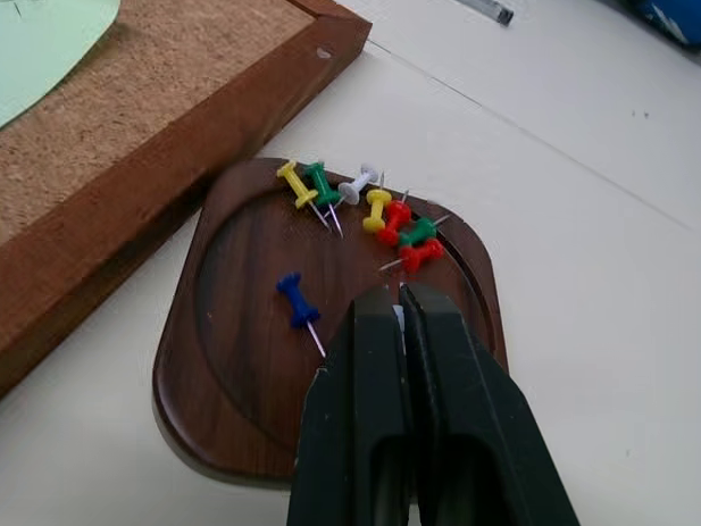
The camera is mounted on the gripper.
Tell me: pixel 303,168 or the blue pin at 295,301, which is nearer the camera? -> The blue pin at 295,301
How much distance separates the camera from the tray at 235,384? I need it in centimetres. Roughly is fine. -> 10 centimetres
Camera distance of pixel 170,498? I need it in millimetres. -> 91 millimetres
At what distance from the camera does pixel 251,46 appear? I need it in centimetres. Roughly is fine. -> 17 centimetres
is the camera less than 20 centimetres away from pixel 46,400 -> Yes
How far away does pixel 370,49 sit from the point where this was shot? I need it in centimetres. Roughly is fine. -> 22 centimetres
